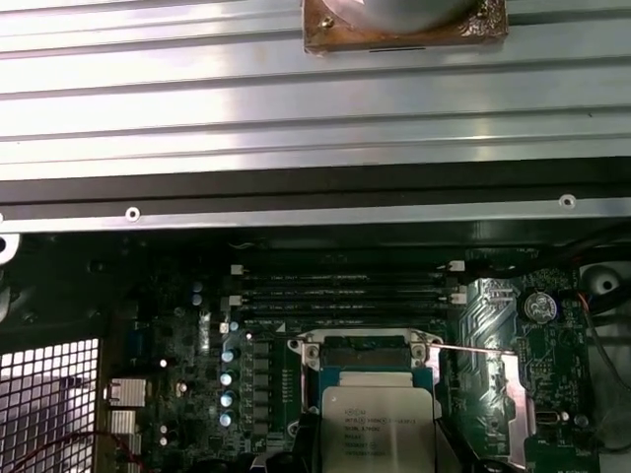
- distance point 198,444 to point 410,203 (cm): 22.9
- point 198,444 depth (from camera) (cm): 25.9
- point 413,106 z distance from camera (cm): 30.1
- camera range to point 301,26 (cm): 31.8
- Euclidean distance point 301,26 to point 413,106 (cm): 11.5
- depth order point 370,451 vs point 514,100 - farther: point 514,100
